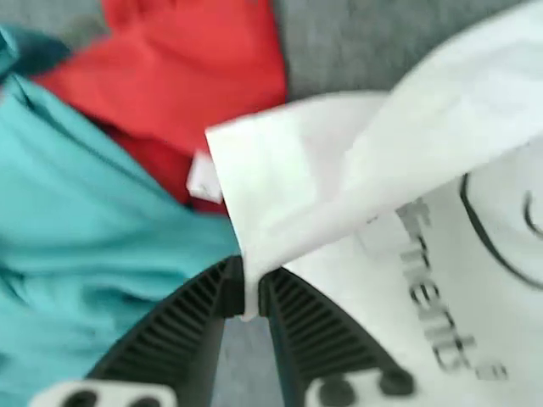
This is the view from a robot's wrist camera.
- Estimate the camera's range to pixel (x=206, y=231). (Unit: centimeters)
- 15.9 cm
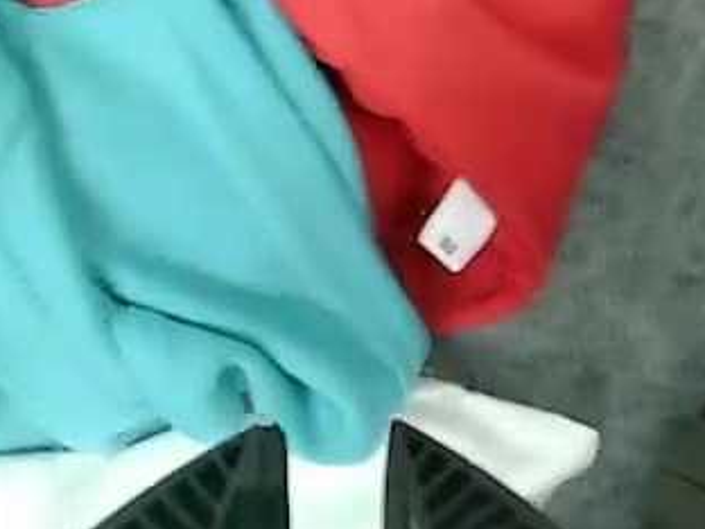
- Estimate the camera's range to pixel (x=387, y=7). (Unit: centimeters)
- 16.8 cm
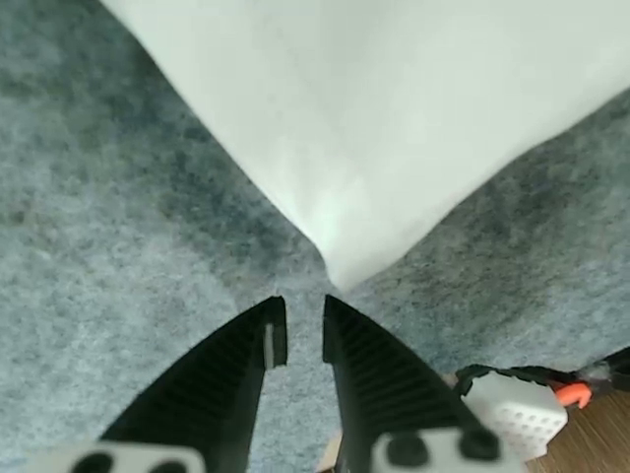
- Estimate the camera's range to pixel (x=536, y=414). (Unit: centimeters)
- 19.1 cm
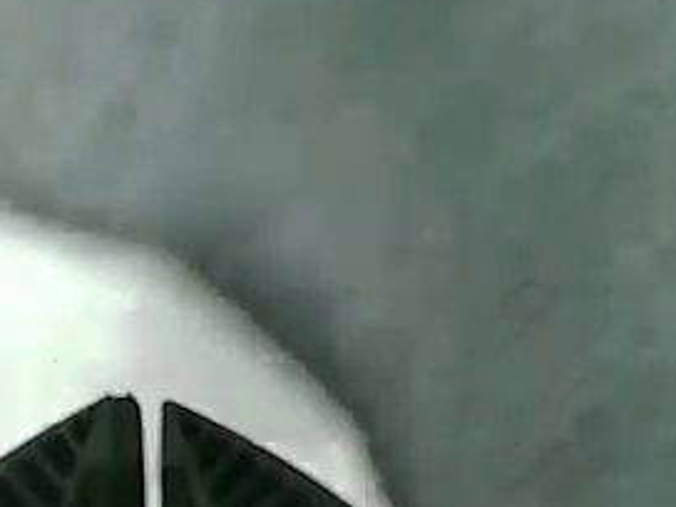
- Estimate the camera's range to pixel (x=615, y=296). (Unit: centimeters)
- 29.3 cm
